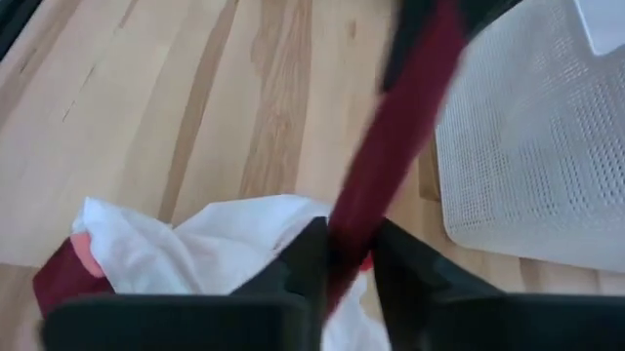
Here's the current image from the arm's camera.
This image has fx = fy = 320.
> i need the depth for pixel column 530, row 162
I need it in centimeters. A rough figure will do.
24 cm or so.
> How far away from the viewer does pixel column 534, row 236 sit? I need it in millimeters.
Maybe 244 mm.
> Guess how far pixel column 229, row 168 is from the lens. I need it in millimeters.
I'd estimate 264 mm.
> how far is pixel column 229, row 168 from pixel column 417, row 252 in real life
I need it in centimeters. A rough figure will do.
Somewhere around 21 cm.
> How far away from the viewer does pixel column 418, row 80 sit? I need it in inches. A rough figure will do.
Around 3 in.
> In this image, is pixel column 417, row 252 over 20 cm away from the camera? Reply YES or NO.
NO
